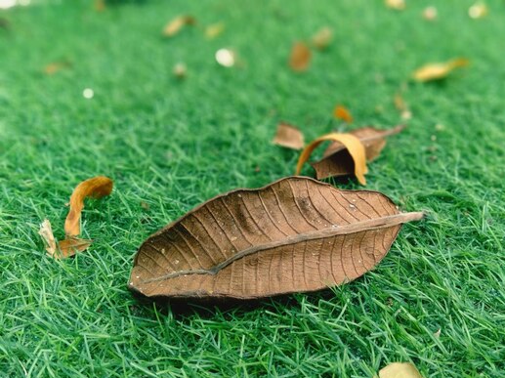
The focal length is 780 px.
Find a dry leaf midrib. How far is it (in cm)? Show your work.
Position in the image: (301, 239)
Opposite edges: (141, 282), (422, 212)
Apparent span = √((422 - 141)² + (282 - 212)²) = 290 px
True span ≈ 14.1 cm
Depth = focal length · true span / apparent span = 780 · 14.1 / 290 = 37.9 cm
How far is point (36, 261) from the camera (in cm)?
39.1
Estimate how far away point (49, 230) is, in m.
0.401
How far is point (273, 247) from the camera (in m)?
0.365
